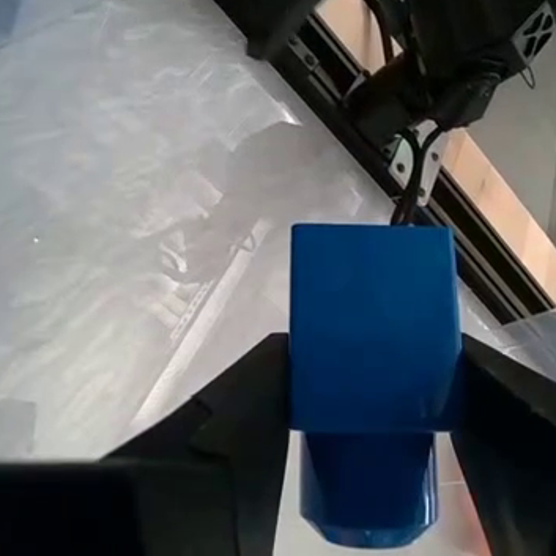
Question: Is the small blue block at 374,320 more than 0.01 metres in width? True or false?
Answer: true

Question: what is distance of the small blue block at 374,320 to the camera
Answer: 9.4 centimetres.

